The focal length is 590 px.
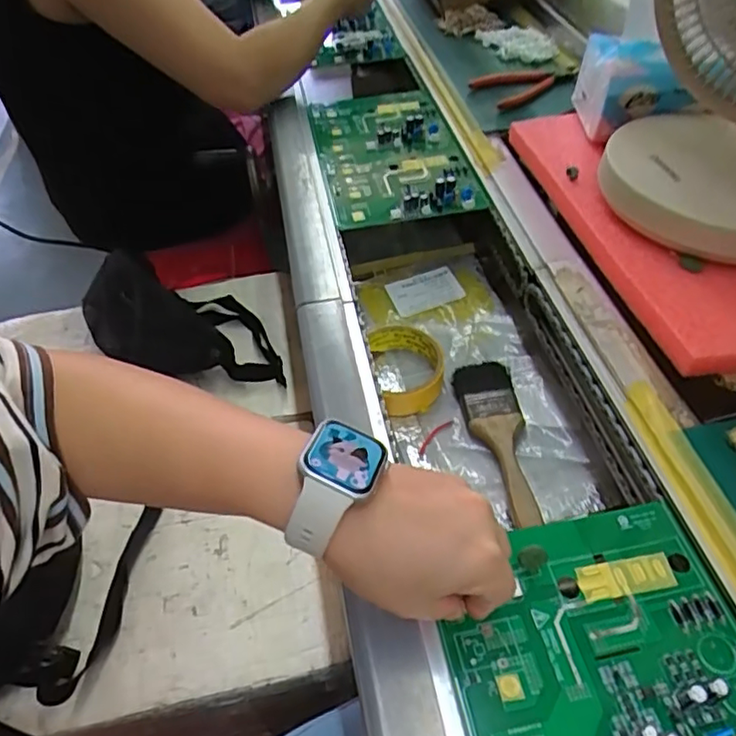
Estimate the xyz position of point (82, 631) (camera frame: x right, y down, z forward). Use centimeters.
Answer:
(-27.2, 25.0, 56.6)

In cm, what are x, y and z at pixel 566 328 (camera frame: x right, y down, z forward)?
(16.2, -3.3, 48.6)

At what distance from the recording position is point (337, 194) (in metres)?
0.64

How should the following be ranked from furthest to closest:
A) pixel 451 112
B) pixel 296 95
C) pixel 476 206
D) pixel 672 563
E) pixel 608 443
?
1. pixel 296 95
2. pixel 451 112
3. pixel 476 206
4. pixel 608 443
5. pixel 672 563

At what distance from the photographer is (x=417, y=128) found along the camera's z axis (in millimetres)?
701

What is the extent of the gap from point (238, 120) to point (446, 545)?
3.047 feet

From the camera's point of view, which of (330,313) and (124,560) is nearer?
(330,313)

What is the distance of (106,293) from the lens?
0.78 m

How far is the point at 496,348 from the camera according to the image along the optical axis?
1.913 ft

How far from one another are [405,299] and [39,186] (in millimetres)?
1790

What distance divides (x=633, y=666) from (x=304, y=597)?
0.34m

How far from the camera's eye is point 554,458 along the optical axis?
19.23 inches

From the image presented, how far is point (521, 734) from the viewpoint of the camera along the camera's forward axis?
30.0 centimetres

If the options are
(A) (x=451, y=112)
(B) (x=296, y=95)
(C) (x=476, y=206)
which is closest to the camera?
(C) (x=476, y=206)

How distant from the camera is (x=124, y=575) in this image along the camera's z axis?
1.970 ft

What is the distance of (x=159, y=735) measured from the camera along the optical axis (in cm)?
57.3

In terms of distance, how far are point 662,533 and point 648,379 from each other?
0.11m

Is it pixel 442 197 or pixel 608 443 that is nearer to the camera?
pixel 608 443

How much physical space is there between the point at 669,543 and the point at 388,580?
0.637 feet

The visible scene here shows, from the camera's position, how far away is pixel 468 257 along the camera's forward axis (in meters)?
0.68

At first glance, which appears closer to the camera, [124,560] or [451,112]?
[124,560]

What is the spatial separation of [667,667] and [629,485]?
5.21 inches

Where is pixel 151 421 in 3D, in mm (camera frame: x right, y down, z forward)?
(-108, 27, 297)
